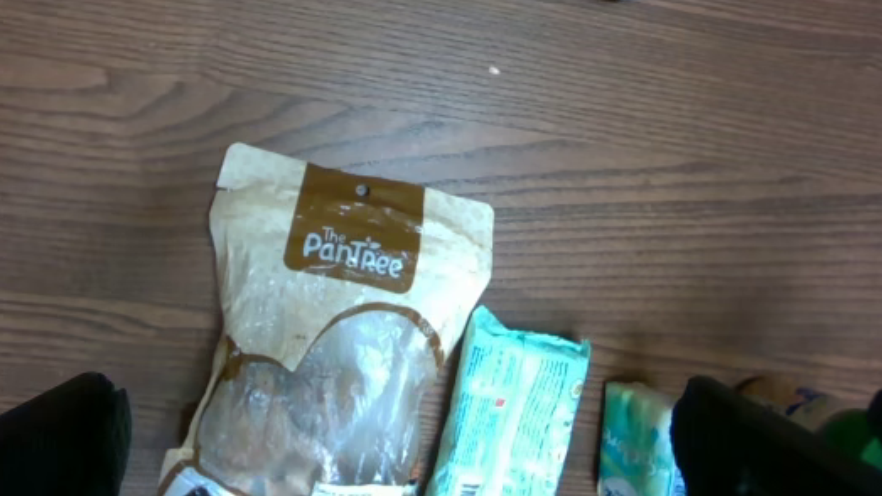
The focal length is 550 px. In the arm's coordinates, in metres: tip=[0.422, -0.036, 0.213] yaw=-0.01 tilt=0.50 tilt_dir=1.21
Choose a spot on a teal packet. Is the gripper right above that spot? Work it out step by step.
Teal packet: pixel (641, 483)
Spot straight below the gripper: (313, 283)
Gap right in the image ≈ 0.181 m
Gap up in the image ≈ -0.112 m
Image right, in the arm's axes = (cos(yaw), sin(yaw)) = (cos(-0.01), sin(-0.01)) = (1.000, -0.010)
Image up, in the arm's axes = (-sin(yaw), cos(yaw)) = (0.010, 1.000)
Move = gap right * image right + gap up * image up = 0.181 * (1.000, -0.010) + (-0.112) * (0.010, 1.000) = (0.180, -0.114) m
Goal = tip + move = (0.422, -0.036) + (0.180, -0.114) = (0.602, -0.150) m
Distance to move = sqrt(0.180^2 + (-0.114)^2) = 0.213 m
Lined up (within 0.02 m)? 0.213 >= 0.02, so no
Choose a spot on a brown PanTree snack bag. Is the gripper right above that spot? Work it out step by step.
Brown PanTree snack bag: pixel (356, 253)
Spot straight below the gripper: (313, 283)
Gap right in the image ≈ 0.023 m
Gap up in the image ≈ 0.015 m
Image right, in the arm's axes = (cos(yaw), sin(yaw)) = (cos(-0.01), sin(-0.01)) = (1.000, -0.010)
Image up, in the arm's axes = (-sin(yaw), cos(yaw)) = (0.010, 1.000)
Move = gap right * image right + gap up * image up = 0.023 * (1.000, -0.010) + 0.015 * (0.010, 1.000) = (0.023, 0.015) m
Goal = tip + move = (0.422, -0.036) + (0.023, 0.015) = (0.445, -0.021) m
Distance to move = sqrt(0.023^2 + 0.015^2) = 0.027 m
Lined up (within 0.02 m)? 0.027 >= 0.02, so no
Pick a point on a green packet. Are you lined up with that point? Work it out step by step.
Green packet: pixel (521, 375)
Spot straight below the gripper: (313, 283)
Gap right in the image ≈ 0.117 m
Gap up in the image ≈ -0.053 m
Image right, in the arm's axes = (cos(yaw), sin(yaw)) = (cos(-0.01), sin(-0.01)) = (1.000, -0.010)
Image up, in the arm's axes = (-sin(yaw), cos(yaw)) = (0.010, 1.000)
Move = gap right * image right + gap up * image up = 0.117 * (1.000, -0.010) + (-0.053) * (0.010, 1.000) = (0.116, -0.054) m
Goal = tip + move = (0.422, -0.036) + (0.116, -0.054) = (0.538, -0.090) m
Distance to move = sqrt(0.116^2 + (-0.054)^2) = 0.128 m
Lined up (within 0.02 m)? 0.128 >= 0.02, so no
